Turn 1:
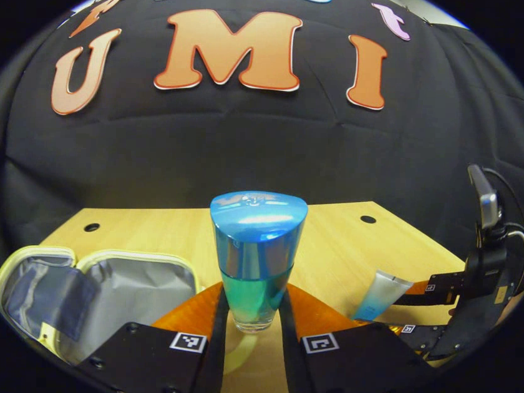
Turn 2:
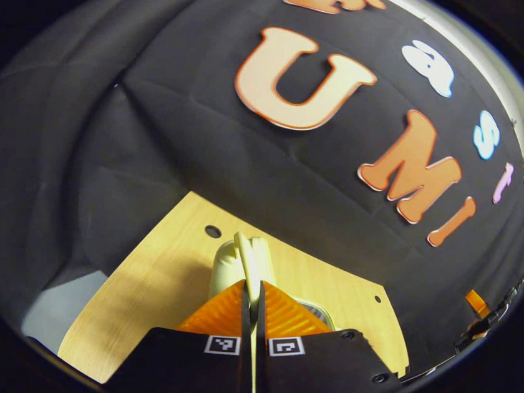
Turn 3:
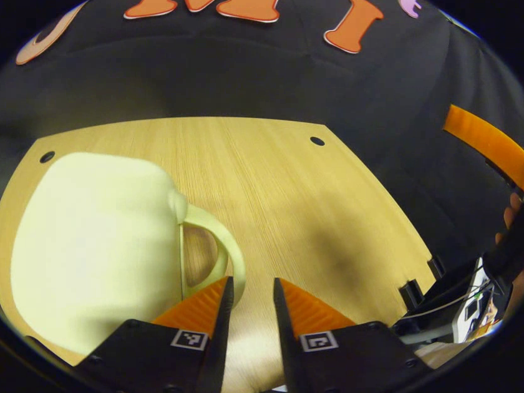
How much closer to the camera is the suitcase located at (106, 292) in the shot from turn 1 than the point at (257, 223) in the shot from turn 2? 54.2 centimeters
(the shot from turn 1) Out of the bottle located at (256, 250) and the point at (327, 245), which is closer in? the bottle located at (256, 250)
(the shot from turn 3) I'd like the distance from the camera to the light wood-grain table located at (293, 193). about 45.4 centimeters
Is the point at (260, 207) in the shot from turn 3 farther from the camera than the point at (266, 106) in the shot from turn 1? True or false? false
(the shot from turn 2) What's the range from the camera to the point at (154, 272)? about 38.3 centimeters
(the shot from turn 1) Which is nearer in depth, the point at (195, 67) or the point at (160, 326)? the point at (160, 326)
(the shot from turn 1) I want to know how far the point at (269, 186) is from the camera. about 62.9 centimeters
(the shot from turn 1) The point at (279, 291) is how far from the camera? about 10.0 centimeters
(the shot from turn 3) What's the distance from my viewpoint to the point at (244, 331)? about 24.4 centimeters
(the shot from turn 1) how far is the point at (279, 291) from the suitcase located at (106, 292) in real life about 34.0 centimeters
